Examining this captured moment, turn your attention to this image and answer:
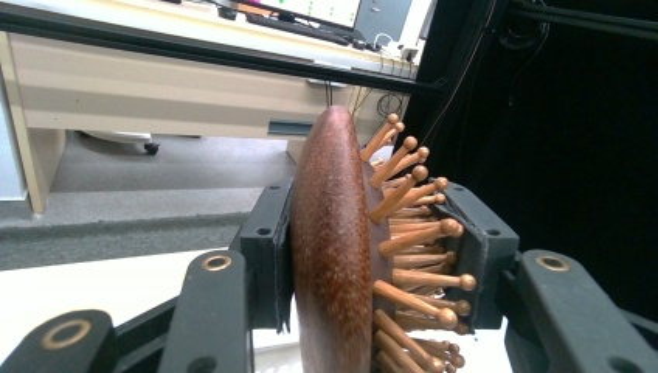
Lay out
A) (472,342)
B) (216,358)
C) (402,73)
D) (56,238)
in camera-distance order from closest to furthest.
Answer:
(216,358), (472,342), (56,238), (402,73)

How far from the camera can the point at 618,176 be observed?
0.976 meters

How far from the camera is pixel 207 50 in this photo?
84.3cm

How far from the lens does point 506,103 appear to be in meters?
1.271

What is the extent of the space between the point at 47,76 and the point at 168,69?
335mm

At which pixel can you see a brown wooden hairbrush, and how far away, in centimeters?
[334, 257], 6.7 centimeters

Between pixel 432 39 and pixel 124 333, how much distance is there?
4.292 ft

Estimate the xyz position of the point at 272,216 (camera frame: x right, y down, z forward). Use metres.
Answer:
(-0.015, 0.008, 0.086)

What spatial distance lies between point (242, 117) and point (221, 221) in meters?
0.436

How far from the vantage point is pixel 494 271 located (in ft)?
0.257

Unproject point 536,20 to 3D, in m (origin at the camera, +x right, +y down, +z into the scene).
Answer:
(0.681, -0.546, 1.102)

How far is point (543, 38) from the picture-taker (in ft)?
3.702

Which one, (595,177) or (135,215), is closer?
(595,177)

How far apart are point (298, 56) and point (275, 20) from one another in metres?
0.259

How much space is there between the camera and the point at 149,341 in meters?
0.064

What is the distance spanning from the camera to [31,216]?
1.153m

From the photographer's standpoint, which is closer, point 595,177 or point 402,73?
point 595,177

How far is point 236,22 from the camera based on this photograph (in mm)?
1186
